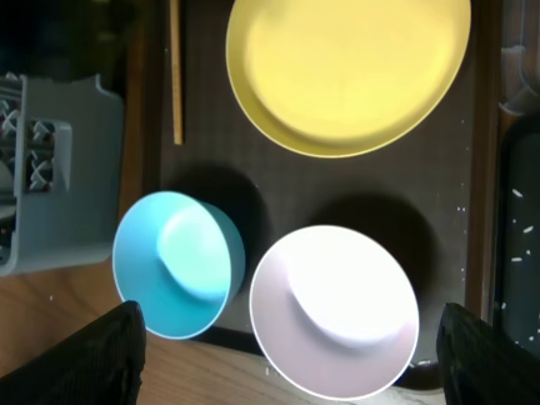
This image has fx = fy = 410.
Turning the picture 90 degrees clockwise into portrait, which half would hold the black tray at (391, 193), the bottom or top? bottom
Does the black tray at (391, 193) appear somewhere other than right of the photo's centre? no
